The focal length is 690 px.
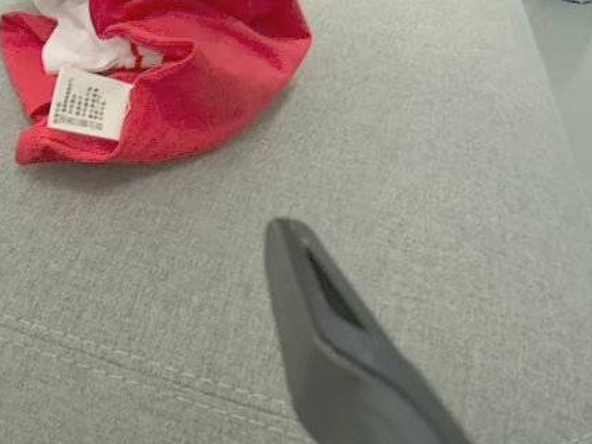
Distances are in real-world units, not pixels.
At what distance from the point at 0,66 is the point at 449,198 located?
233mm

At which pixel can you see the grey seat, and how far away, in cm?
(107,379), 23.8 cm

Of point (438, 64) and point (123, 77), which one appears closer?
point (123, 77)

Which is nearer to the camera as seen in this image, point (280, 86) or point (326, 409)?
point (326, 409)

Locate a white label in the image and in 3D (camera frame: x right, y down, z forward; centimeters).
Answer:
(89, 106), at (-8.1, -4.7, 26.6)

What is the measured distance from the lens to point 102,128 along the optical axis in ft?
0.876

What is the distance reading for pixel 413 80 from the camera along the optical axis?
1.353 feet

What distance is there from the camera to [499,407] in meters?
0.258

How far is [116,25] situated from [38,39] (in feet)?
0.246

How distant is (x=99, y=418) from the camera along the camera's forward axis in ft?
0.774

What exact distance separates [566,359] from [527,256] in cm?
4.7

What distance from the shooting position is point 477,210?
32.2cm

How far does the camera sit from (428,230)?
11.91 inches

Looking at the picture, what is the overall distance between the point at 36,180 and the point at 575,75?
1.428 m

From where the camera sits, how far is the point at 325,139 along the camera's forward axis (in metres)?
0.336

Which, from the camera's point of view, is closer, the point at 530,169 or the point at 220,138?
the point at 220,138

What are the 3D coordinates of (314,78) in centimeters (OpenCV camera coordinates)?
(0.9, -7.8, 38.5)

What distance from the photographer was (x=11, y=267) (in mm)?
251

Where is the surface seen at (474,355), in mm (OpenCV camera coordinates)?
(61, 47, 266)
